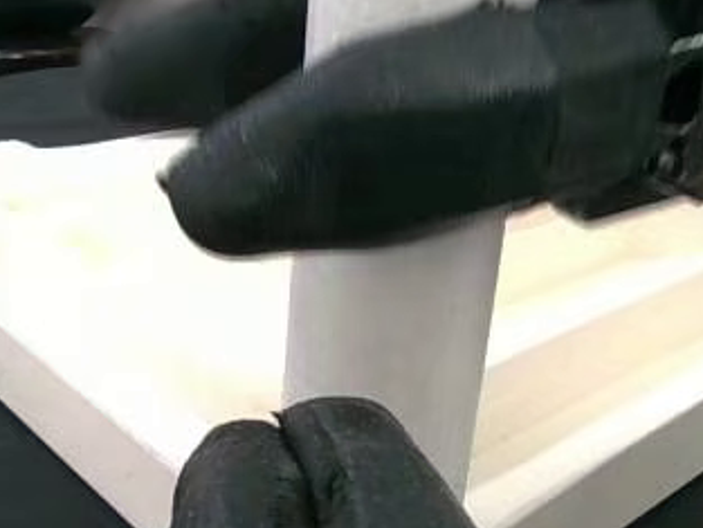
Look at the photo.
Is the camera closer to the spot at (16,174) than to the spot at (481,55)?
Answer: no
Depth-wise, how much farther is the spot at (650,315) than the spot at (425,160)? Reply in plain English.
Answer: From the camera, the spot at (650,315) is more distant than the spot at (425,160) by 0.212 m.
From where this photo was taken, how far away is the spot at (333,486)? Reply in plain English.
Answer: The depth of the spot at (333,486) is 0.074 m.
